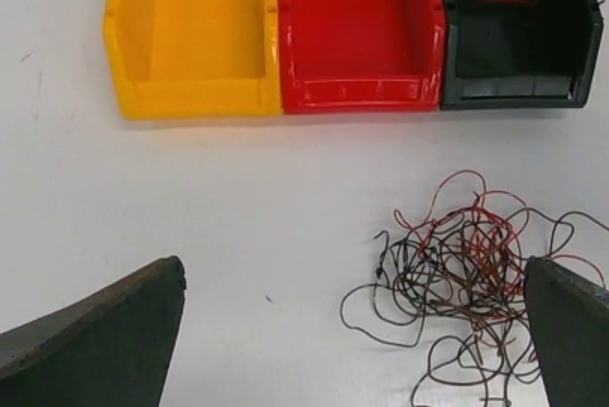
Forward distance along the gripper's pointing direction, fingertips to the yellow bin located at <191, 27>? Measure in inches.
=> 13.7 inches
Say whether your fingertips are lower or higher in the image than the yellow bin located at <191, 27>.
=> Lower
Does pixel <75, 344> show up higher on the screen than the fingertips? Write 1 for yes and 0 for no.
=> 0
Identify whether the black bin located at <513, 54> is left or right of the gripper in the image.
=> Right
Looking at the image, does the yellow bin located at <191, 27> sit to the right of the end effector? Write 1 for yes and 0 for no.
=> 0
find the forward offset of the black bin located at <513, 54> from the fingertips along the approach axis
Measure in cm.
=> 33.7 centimetres
